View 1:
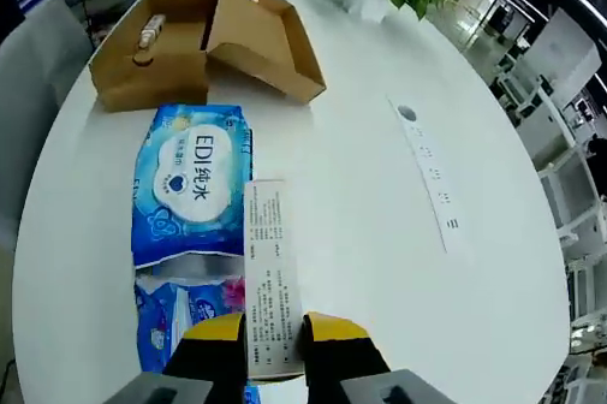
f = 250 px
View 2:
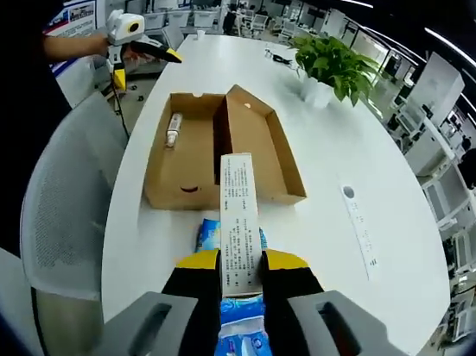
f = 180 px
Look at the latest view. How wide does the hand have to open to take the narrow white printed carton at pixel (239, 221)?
Looks like 2.7 centimeters.
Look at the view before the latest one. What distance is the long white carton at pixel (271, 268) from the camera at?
Around 12.6 centimeters.
